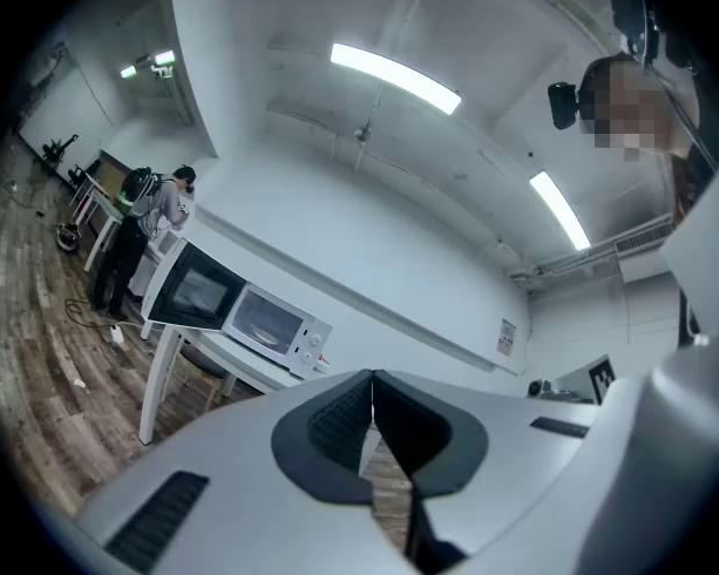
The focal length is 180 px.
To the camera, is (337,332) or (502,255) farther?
(502,255)

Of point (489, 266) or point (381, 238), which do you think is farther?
point (489, 266)

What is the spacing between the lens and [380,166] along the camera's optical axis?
217.0cm

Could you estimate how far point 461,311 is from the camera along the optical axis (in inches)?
88.91

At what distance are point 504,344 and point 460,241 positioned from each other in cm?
189.1

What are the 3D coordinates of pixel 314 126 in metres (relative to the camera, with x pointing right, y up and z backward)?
(-0.620, 2.193, -1.877)

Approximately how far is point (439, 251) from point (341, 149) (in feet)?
6.580

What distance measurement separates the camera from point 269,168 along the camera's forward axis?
200.2cm

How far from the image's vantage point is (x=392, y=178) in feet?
7.471

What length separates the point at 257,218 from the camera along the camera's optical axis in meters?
1.854

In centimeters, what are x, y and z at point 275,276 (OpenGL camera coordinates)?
(-94.5, 12.4, -187.9)

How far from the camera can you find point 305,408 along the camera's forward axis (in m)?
0.065

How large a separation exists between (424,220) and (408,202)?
346 mm

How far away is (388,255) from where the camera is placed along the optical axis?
2.145 metres

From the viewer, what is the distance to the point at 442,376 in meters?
2.076

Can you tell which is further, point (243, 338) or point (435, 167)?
point (435, 167)

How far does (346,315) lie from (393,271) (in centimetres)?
76.6
